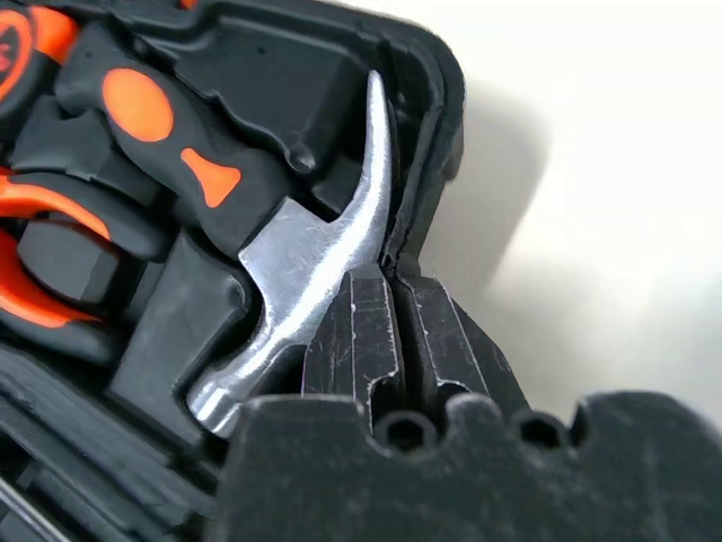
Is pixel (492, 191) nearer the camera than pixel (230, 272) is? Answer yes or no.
no
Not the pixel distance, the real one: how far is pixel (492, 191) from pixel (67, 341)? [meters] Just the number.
0.13
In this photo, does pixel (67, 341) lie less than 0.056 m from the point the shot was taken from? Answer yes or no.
no
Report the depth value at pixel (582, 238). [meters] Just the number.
0.12
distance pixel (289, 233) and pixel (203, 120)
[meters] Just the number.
0.04
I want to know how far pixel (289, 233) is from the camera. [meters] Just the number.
0.11
